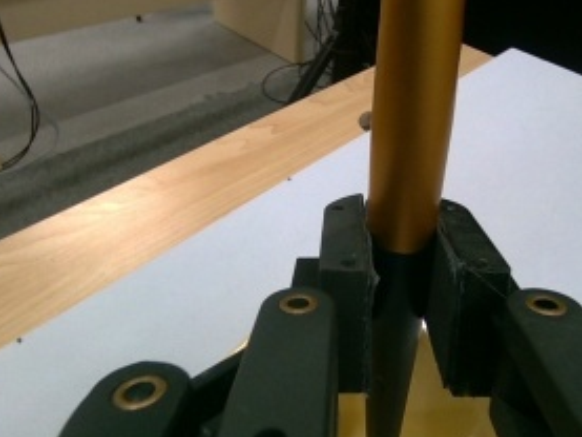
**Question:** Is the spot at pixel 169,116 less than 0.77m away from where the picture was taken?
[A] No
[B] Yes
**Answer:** A

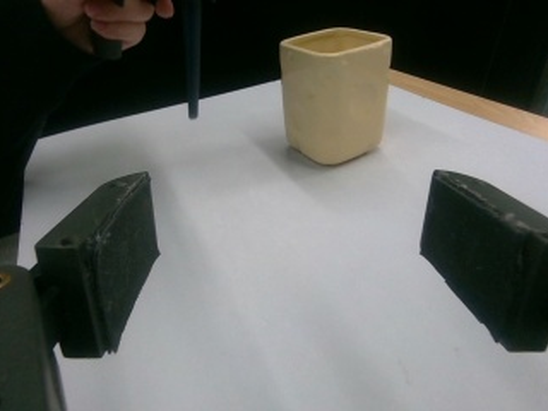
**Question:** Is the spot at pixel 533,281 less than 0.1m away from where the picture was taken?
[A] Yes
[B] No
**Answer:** A

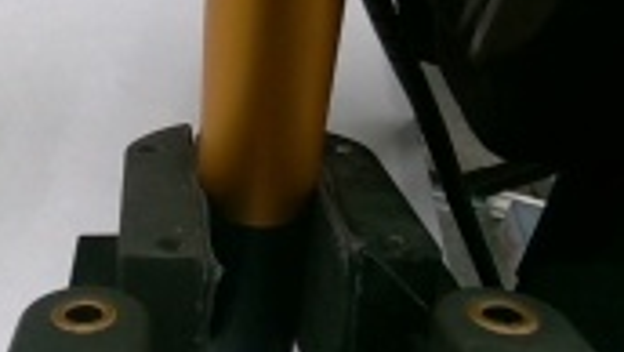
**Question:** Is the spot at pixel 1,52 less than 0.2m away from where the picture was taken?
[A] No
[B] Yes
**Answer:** A

